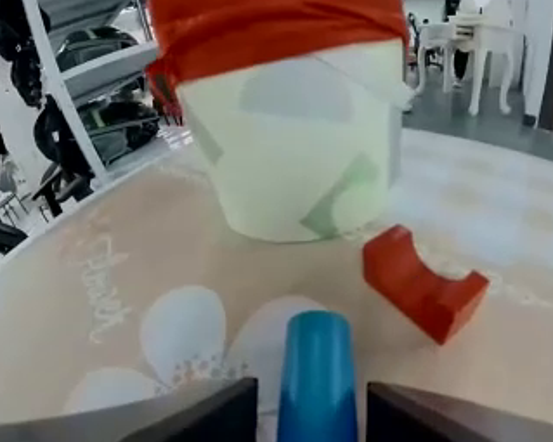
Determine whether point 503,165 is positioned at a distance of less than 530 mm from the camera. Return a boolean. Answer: true
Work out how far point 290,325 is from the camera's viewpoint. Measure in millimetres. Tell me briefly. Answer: The range from the camera to point 290,325 is 110 mm.
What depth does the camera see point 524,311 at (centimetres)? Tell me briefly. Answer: From where the picture was taken, point 524,311 is about 10.1 cm away.
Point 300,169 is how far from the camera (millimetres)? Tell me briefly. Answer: Point 300,169 lies at roughly 161 mm from the camera.
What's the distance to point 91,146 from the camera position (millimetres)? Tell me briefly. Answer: In this image, the depth of point 91,146 is roughly 689 mm.
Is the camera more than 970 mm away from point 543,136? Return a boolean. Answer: true
